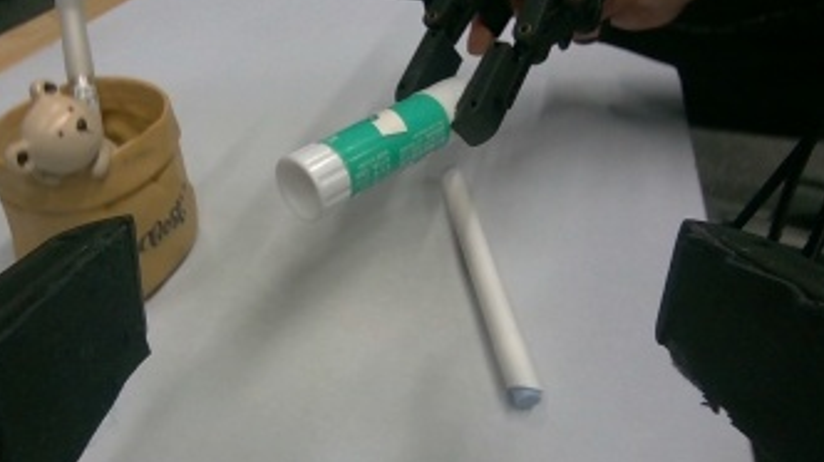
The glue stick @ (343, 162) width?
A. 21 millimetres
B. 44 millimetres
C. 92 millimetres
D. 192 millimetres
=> A. 21 millimetres
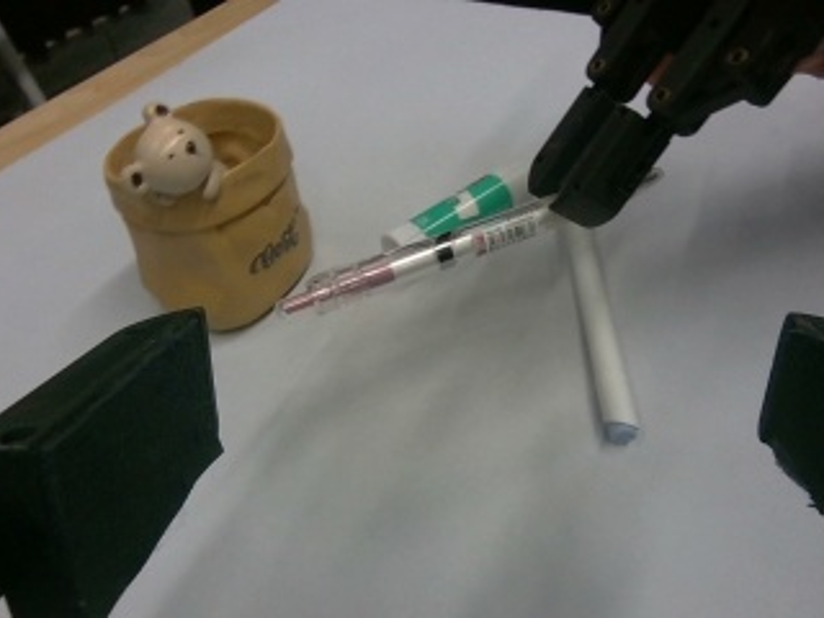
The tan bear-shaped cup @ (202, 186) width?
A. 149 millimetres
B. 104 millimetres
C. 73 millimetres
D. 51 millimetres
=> C. 73 millimetres
